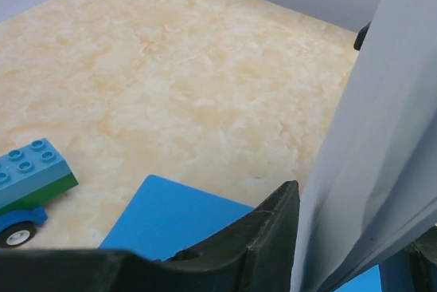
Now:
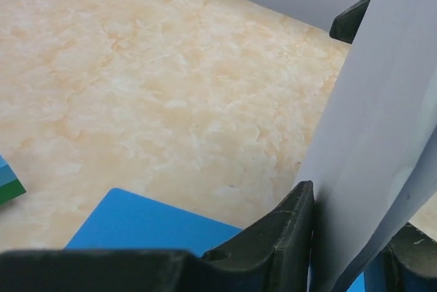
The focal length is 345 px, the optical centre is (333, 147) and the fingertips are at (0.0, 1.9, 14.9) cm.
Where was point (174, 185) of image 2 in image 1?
[205, 178]
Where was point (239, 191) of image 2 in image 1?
[265, 183]
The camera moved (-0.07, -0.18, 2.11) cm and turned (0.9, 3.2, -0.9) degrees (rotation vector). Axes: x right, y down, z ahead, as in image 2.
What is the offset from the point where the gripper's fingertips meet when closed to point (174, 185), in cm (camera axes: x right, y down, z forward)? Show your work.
Same point in image 1: (205, 178)
Lens distortion: small
Corrected for the turn = (205, 178) rotated by (-0.9, -3.2, 0.9) degrees = (182, 182)
Shift in x = 182 - 174 = 8 px, too small to triangulate
Depth by eye ≈ 34.2 cm
Right of the camera = (x - centre x) · depth / focal length = (174 - 333) · 34.2 / 345 = -15.8 cm
Down from the camera = (y - centre y) · depth / focal length = (185 - 147) · 34.2 / 345 = 3.8 cm
From the fingertips = (right, down, depth) - fingertips = (-15.8, 3.8, 34.2) - (0.0, 1.9, 14.9) = (-15.8, 1.9, 19.3) cm
Between the fingers? no
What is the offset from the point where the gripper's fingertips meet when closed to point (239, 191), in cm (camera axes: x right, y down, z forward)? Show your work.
Same point in image 1: (265, 183)
Lens distortion: small
Corrected for the turn = (265, 183) rotated by (-0.9, -3.2, 0.9) degrees = (244, 188)
Shift in x = 244 - 239 = 5 px, too small to triangulate
Depth by eye ≈ 35.8 cm
Right of the camera = (x - centre x) · depth / focal length = (239 - 333) · 35.8 / 345 = -9.8 cm
Down from the camera = (y - centre y) · depth / focal length = (191 - 147) · 35.8 / 345 = 4.6 cm
From the fingertips = (right, down, depth) - fingertips = (-9.8, 4.6, 35.8) - (0.0, 1.9, 14.9) = (-9.8, 2.7, 20.9) cm
Between the fingers? no
